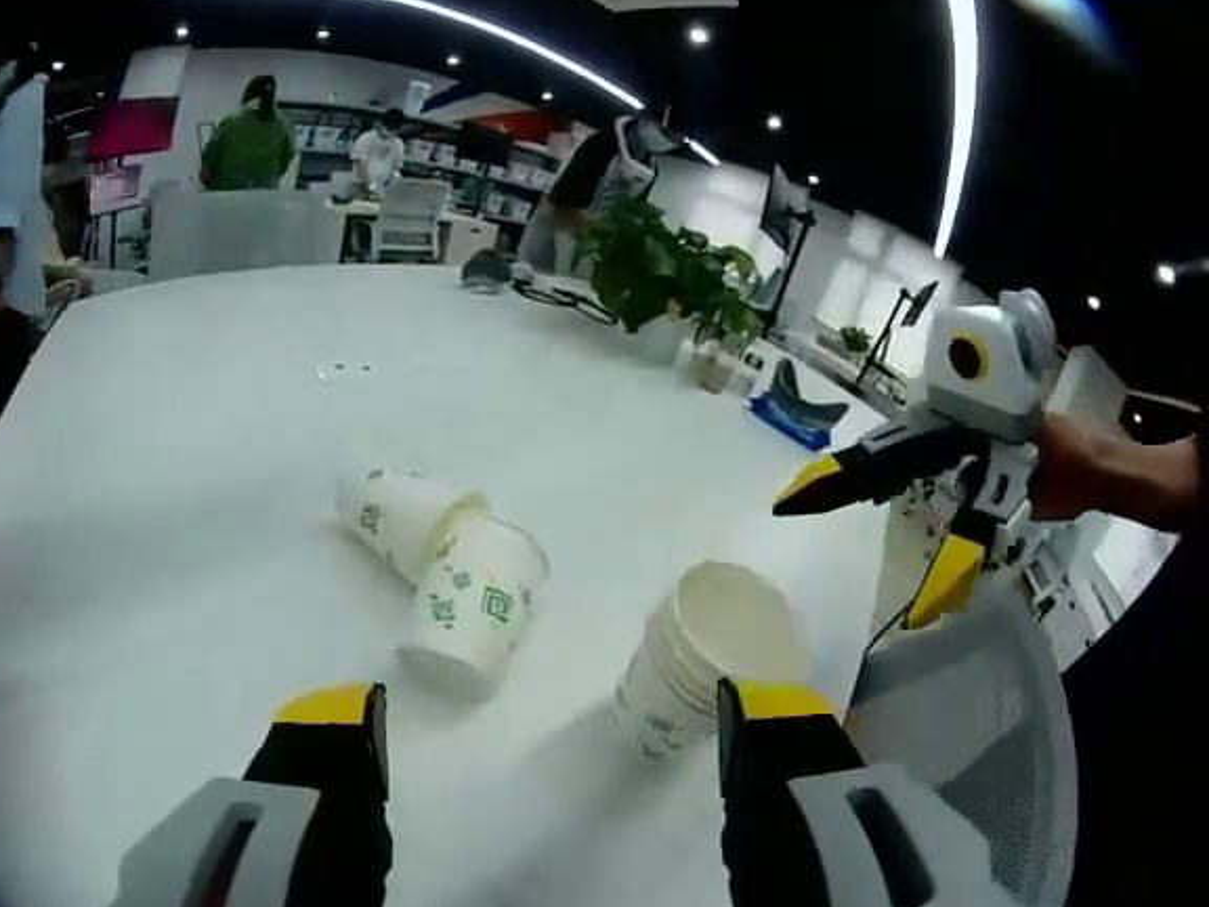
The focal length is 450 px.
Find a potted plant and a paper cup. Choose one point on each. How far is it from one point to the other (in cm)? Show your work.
Potted plant: pixel (660, 278), depth ~ 71.0 cm
Paper cup: pixel (479, 595), depth ~ 21.5 cm
Gap across the image ~ 47.3 cm
Depth gap = 71.0 - 21.5 = 49.5 cm
Straight-line distance = sqrt(gap across the image**2 + depth gap**2) = sqrt(47.3**2 + 49.5**2) = 68.5 cm
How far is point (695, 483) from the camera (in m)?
0.493
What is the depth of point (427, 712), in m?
0.209
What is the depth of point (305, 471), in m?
0.326
